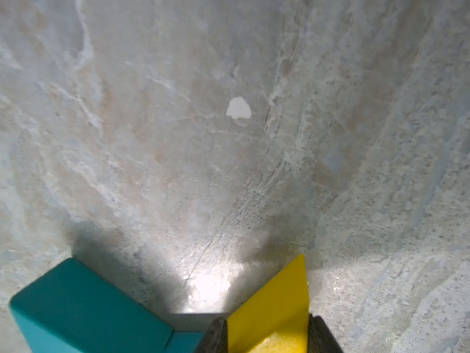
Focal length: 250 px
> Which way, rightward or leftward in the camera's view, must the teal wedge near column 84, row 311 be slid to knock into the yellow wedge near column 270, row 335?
rightward
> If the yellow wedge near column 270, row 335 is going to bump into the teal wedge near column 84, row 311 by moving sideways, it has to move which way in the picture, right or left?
left
